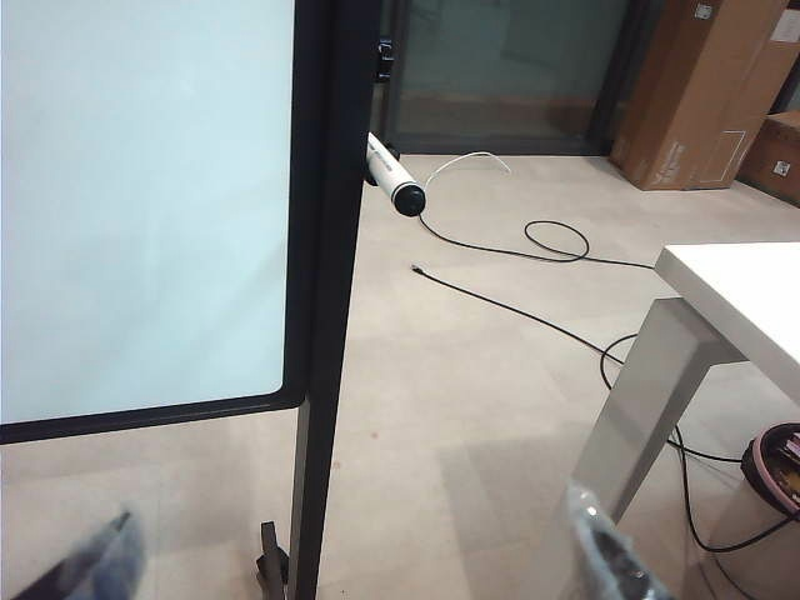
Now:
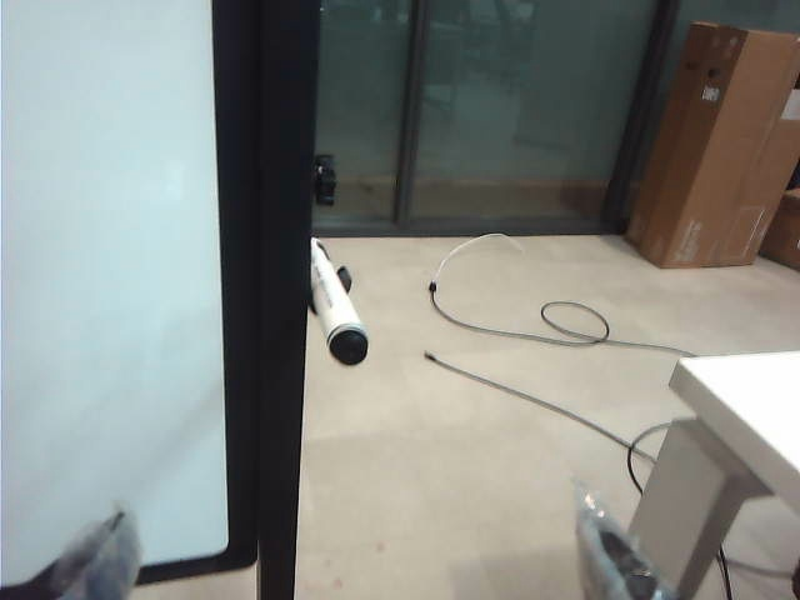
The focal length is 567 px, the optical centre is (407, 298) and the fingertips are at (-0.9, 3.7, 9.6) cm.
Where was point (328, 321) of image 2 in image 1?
[389, 181]
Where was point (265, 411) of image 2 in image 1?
[322, 267]
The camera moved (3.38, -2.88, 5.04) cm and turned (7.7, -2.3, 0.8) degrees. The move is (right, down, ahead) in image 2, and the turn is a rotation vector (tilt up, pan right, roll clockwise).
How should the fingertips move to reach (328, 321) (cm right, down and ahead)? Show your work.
Same point in image 1: (389, 181)
Lens distortion: small
With the camera's turn undone = (389, 181) rotated by (-7.7, 2.3, -0.8) degrees = (411, 259)
Disparity in x = 411 − 328 = 83 px
Pixels from centre = 411 − 407 = 4 px
Depth = (focal length × move right − pixels from centre × move ahead) / disparity = (567 × 3.38 − 4 × 5.04) / 83 = (1916.46 − 20.16) / 83 = 1896.3 / 83 = 22.8 cm
Right of the camera = (x − centre x) × depth / focal length = (328 − 407) × 22.8 / 567 = -3.2 cm
Down from the camera = (y − centre y) × depth / focal length = (321 − 298) × 22.8 / 567 = 0.9 cm
Offset = (right, down, depth) − fingertips = (-3.2, 0.9, 22.8) − (-0.9, 3.7, 9.6) = (-2.3, -2.8, 13.2) cm
Between the fingers? no
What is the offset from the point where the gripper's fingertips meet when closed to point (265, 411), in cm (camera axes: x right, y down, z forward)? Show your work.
Same point in image 1: (322, 267)
Lens distortion: small
With the camera's turn undone = (322, 267) rotated by (-7.7, 2.3, -0.8) degrees = (345, 344)
Disparity in x = 345 − 265 = 80 px
Pixels from centre = 345 − 407 = -62 px
Depth = (focal length × move right − pixels from centre × move ahead) / disparity = (567 × 3.38 − (-62) × 5.04) / 80 = (1916.46 − (-312.48)) / 80 = 2228.94 / 80 = 27.9 cm
Right of the camera = (x − centre x) × depth / focal length = (265 − 407) × 27.9 / 567 = -7.0 cm
Down from the camera = (y − centre y) × depth / focal length = (411 − 298) × 27.9 / 567 = 5.6 cm
Offset = (right, down, depth) − fingertips = (-7.0, 5.6, 27.9) − (-0.9, 3.7, 9.6) = (-6.1, 1.9, 18.3) cm
Between the fingers? no
